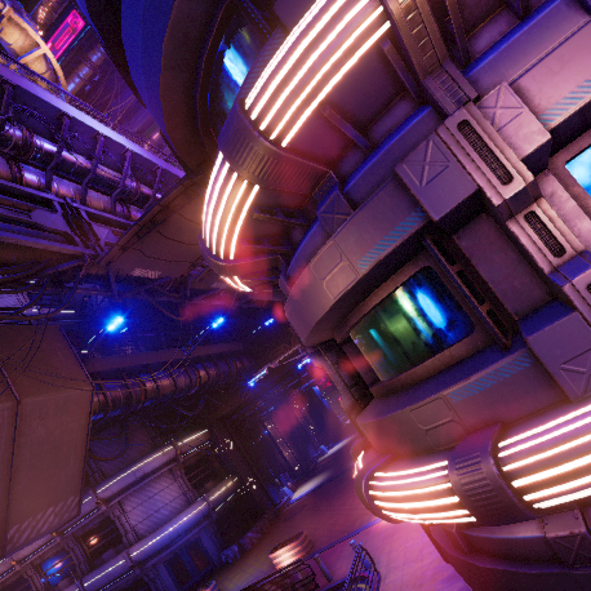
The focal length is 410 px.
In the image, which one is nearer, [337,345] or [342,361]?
[337,345]

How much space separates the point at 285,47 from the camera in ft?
14.9

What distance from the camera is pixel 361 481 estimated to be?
5864mm

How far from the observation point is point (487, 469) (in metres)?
3.87

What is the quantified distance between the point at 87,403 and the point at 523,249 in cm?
1471

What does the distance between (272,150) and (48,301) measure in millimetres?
43821

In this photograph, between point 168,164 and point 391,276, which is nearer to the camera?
point 391,276

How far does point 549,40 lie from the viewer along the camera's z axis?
4.42 meters

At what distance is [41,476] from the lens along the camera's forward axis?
1293 cm

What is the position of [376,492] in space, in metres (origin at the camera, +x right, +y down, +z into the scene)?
(1.12, 2.76, 5.50)

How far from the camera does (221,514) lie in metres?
30.3

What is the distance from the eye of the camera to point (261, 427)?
136 feet

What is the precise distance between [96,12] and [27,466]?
12305 mm

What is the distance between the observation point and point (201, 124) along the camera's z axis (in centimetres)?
802

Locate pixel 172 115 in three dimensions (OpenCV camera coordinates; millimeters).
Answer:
(-2218, -3175, 7800)

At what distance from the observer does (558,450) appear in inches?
140

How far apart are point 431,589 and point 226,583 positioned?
16.8 m

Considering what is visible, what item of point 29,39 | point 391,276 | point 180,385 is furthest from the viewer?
point 180,385

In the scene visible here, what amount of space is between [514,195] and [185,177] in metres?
8.81

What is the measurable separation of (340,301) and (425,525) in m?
5.11

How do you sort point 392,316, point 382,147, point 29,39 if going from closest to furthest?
1. point 382,147
2. point 392,316
3. point 29,39

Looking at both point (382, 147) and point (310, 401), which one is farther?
point (310, 401)

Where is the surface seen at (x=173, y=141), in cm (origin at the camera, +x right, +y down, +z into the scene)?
(-237, -294, 839)
